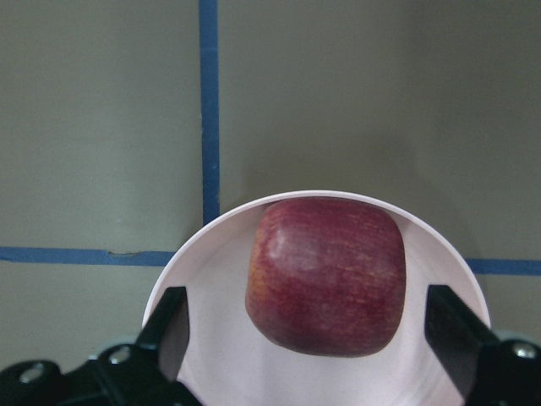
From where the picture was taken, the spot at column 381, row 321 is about 15.6 centimetres away.
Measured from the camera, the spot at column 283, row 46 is 20.8 centimetres away.
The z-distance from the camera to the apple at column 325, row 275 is 15.5 centimetres.
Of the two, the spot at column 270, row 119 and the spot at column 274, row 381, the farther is the spot at column 274, row 381.
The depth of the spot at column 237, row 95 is 21.4 centimetres.
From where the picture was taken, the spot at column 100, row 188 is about 22.8 centimetres away.
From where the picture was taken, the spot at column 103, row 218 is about 23.2 centimetres away.
